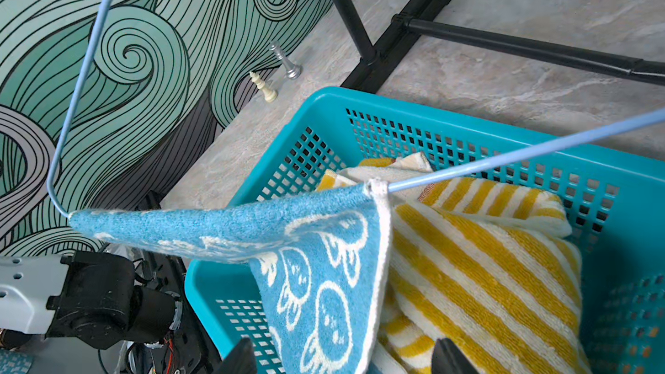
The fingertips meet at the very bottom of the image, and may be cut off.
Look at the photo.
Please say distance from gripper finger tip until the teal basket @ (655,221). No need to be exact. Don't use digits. twenty-two centimetres
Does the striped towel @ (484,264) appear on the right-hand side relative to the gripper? yep
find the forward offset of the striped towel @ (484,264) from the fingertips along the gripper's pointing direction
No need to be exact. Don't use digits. eight centimetres
